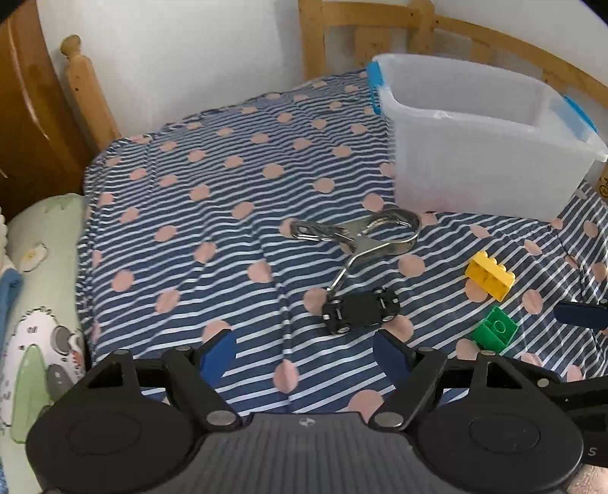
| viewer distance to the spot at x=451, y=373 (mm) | 84 |
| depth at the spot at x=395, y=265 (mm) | 255 |
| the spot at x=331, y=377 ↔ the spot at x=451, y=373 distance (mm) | 124 |
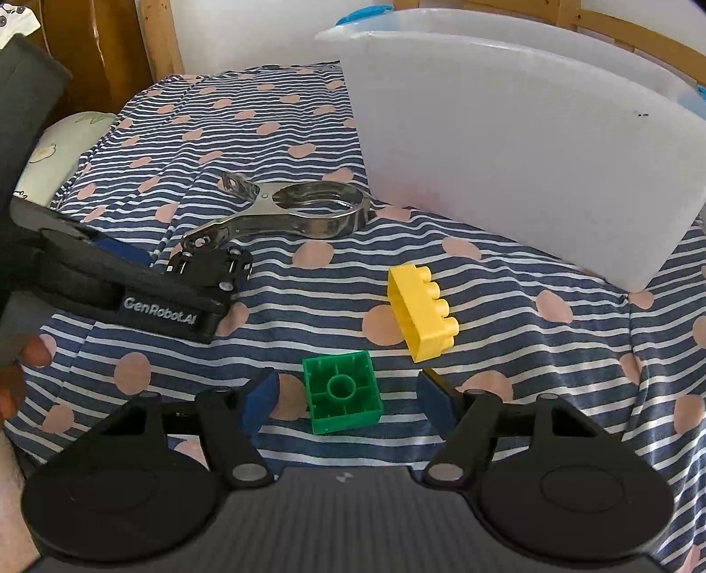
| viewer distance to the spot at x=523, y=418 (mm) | 77 |
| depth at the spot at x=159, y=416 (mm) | 68 |
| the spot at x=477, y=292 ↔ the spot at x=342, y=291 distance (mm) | 77 |
